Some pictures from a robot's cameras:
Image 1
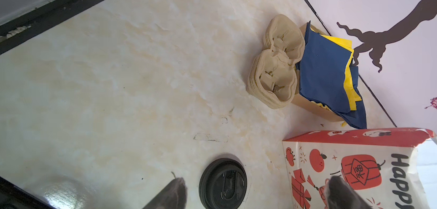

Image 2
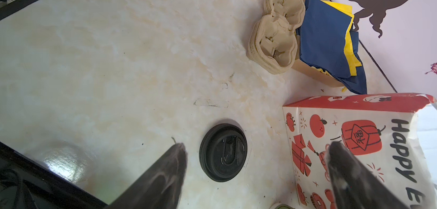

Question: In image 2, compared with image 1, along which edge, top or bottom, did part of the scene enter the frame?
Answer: Bottom

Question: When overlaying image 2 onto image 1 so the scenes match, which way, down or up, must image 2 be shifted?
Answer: Down

